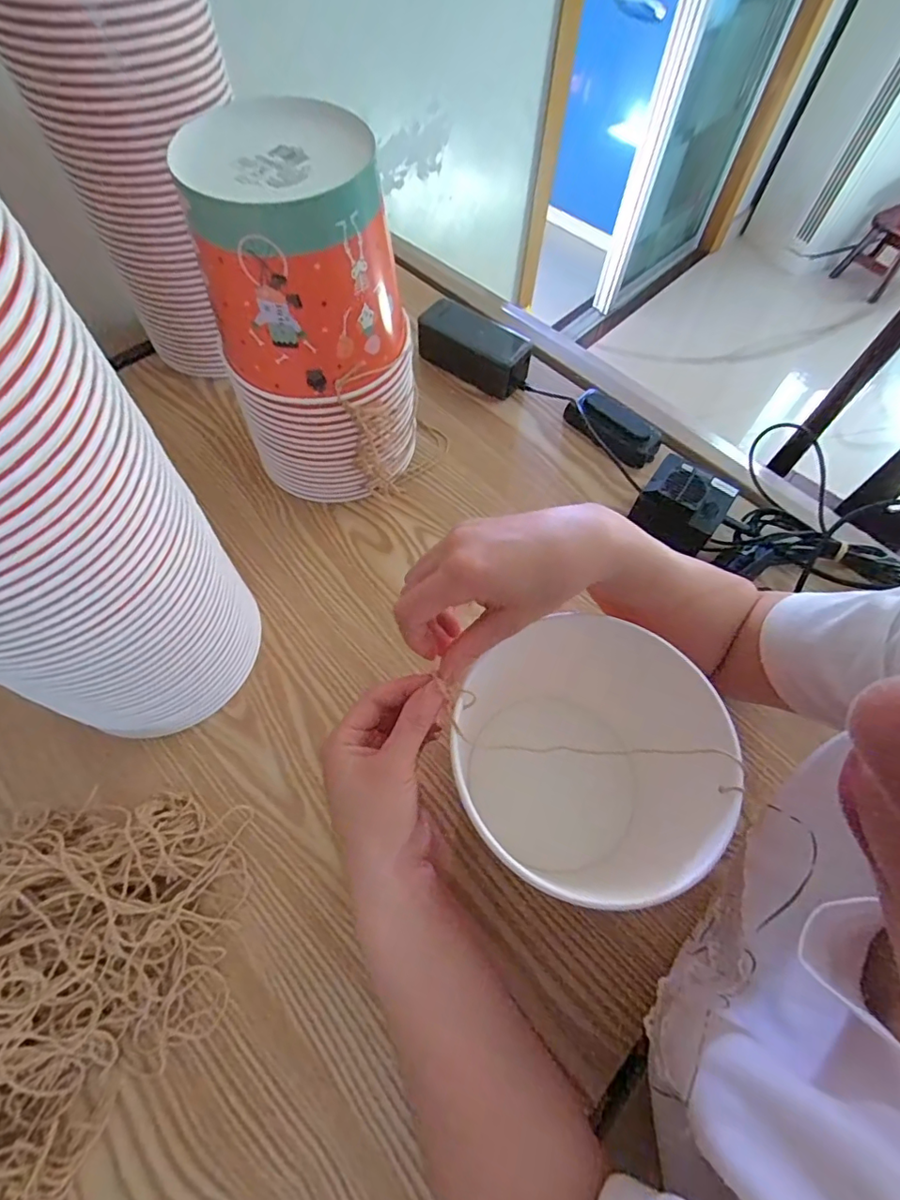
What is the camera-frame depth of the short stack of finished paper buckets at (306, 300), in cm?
44.5
